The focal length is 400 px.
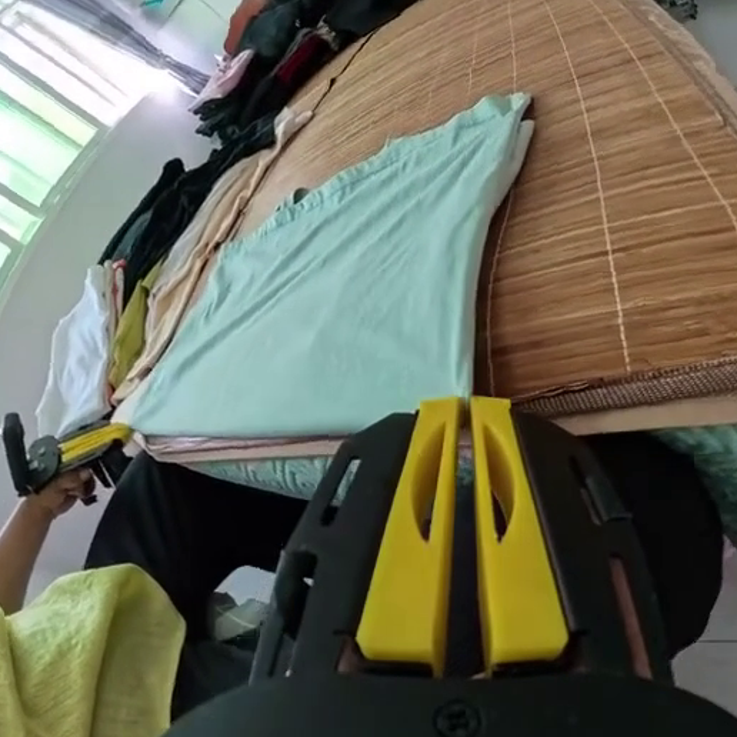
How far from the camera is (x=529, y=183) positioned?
0.936 feet

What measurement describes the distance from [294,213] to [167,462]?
0.404 metres

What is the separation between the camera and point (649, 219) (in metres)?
0.180

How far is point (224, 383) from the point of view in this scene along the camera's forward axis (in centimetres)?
42.3

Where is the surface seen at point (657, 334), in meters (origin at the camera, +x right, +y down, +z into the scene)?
(0.130, -0.019, 0.151)

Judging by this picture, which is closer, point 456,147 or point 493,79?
point 456,147

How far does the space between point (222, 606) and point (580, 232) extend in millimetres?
552

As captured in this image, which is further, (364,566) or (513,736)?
(364,566)

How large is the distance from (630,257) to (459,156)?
23.9 cm

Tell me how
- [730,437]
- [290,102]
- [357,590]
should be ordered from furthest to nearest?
1. [290,102]
2. [730,437]
3. [357,590]

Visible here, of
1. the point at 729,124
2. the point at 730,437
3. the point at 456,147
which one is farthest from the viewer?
the point at 456,147

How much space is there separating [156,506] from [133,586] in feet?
0.737

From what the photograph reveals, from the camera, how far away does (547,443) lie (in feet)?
0.300

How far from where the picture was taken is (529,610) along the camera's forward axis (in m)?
0.055

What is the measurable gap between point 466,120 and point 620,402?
37.2cm

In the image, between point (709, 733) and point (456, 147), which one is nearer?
point (709, 733)

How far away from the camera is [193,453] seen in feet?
1.538

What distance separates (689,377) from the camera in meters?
0.137

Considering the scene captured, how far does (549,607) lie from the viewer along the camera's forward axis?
0.180ft

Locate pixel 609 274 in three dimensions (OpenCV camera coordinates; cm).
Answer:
(12.1, -5.2, 17.9)

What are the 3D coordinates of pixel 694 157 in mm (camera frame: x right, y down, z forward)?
(202, -150, 186)

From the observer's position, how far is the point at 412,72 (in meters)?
0.670

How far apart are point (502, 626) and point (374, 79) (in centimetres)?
102.5
